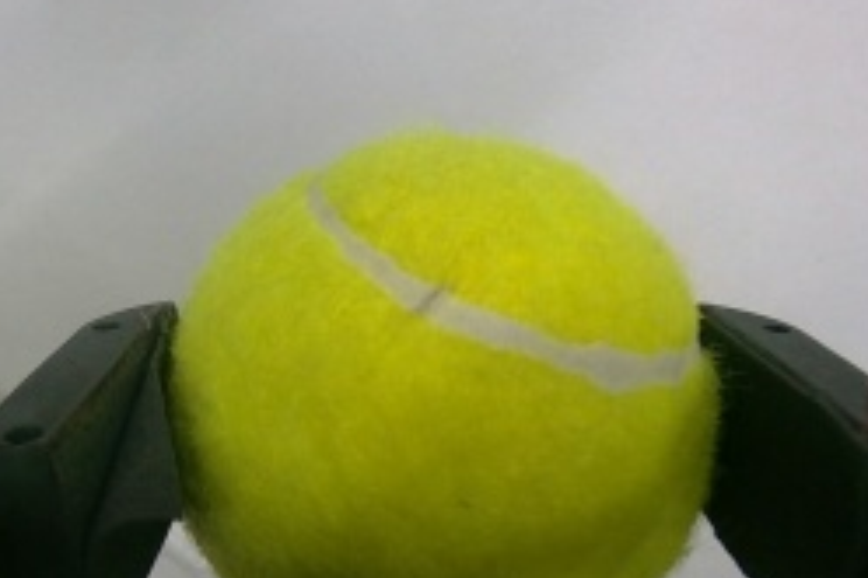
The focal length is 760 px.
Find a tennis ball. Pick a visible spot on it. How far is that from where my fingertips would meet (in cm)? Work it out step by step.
Where the fingertips would meet: at (432, 370), depth ~ 10.8 cm
Tennis ball: at (442, 387), depth ~ 7.5 cm
Forward = object depth - fingertip depth = 7.5 - 10.8 = -3.3 cm
Right of the fingertips ~ 0.0 cm
Down from the fingertips ~ 0.3 cm
Total distance = sqrt(forward**2 + right**2 + down**2) = sqrt((-3.3)**2 + 0.0**2 + 0.3**2) = 3.3 cm
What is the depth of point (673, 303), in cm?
8.7
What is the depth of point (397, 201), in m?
0.082
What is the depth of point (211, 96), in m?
0.182
